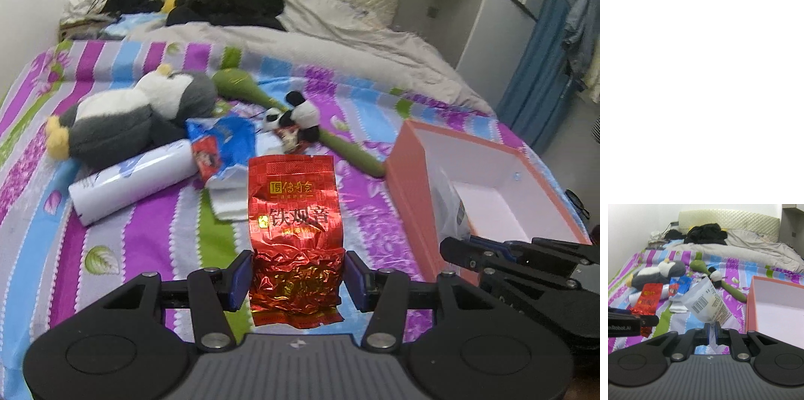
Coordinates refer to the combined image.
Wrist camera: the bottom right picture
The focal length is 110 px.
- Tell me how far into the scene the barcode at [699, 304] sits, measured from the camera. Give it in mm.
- 149 mm
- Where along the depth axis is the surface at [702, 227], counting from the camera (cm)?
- 103.4 cm
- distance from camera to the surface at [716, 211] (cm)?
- 145.3 cm
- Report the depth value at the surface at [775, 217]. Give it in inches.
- 50.6 in
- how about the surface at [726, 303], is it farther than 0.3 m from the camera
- Yes
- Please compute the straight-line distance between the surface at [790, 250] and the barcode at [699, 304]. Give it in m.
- 1.338 m
